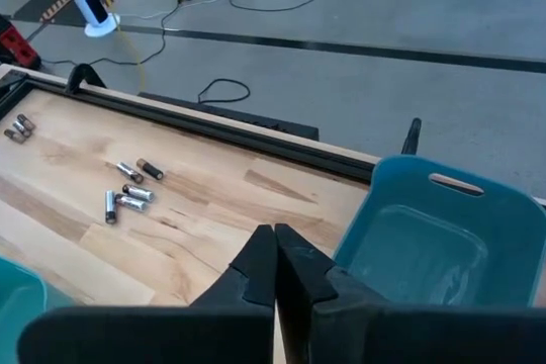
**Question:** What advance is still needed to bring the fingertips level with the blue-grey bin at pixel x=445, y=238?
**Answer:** 21.2 cm

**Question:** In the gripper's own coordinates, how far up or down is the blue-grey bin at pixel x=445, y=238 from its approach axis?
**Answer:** Down by 12.1 cm

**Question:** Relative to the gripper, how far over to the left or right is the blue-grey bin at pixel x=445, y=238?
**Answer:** Right by 21.4 cm

